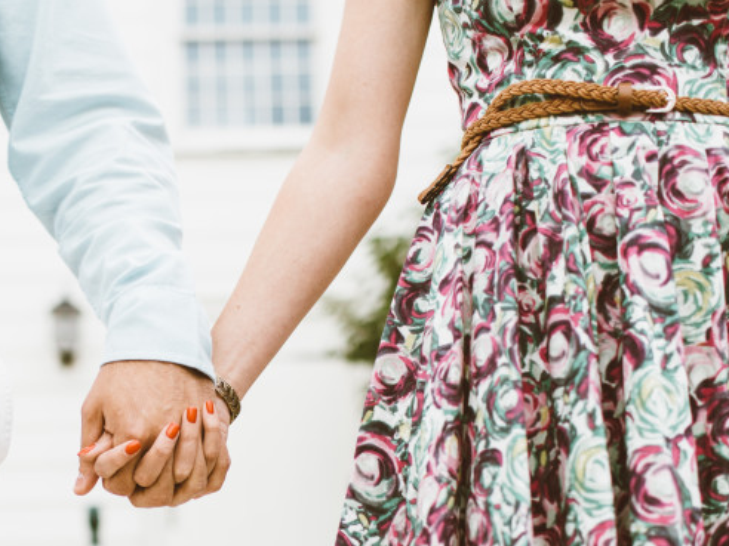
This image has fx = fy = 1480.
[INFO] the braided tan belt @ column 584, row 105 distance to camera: 48.2 in
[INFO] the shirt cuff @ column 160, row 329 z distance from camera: 52.5 in
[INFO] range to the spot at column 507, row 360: 45.9 in
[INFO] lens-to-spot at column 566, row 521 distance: 45.4 in
